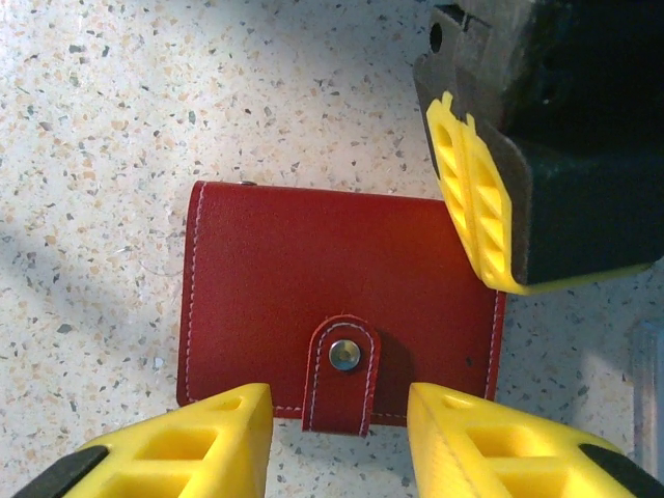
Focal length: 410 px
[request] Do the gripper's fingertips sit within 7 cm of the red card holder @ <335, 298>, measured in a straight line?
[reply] yes
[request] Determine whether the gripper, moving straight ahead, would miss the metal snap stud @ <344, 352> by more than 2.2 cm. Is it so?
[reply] no
